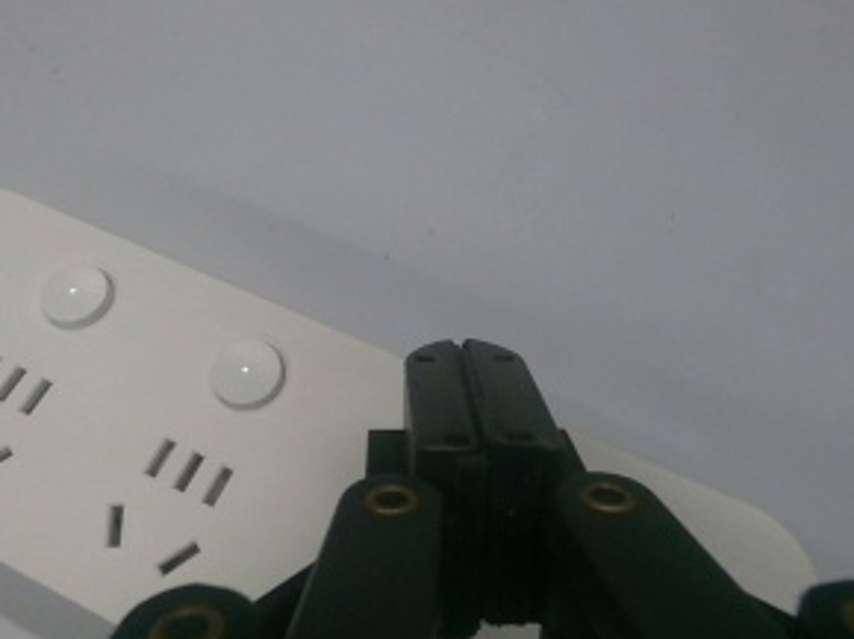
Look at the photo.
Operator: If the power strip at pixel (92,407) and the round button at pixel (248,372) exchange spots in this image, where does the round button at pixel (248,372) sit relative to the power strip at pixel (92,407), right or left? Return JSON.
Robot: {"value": "left"}
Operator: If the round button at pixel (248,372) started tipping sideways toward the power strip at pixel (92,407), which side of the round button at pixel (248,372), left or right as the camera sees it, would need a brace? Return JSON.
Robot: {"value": "left"}
